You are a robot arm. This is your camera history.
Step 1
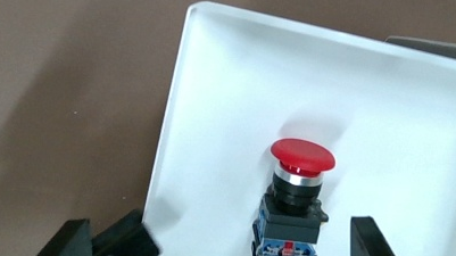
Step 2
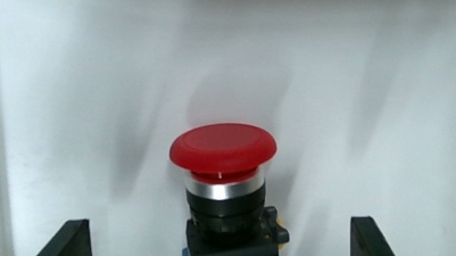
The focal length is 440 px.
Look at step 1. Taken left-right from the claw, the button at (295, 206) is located 0.04 m right.
